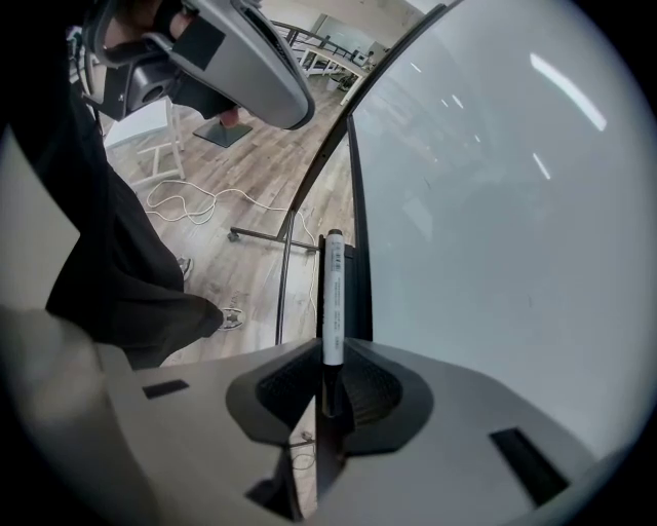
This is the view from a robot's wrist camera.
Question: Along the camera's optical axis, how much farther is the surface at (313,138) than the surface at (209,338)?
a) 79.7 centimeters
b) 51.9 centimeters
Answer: a

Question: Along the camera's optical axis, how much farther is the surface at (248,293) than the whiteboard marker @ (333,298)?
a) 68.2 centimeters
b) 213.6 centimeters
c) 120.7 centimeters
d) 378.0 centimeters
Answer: a

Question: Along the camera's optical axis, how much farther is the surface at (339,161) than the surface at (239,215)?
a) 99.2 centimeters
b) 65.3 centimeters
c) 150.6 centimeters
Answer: b

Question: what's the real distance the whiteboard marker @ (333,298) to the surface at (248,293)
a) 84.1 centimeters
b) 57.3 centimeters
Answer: a

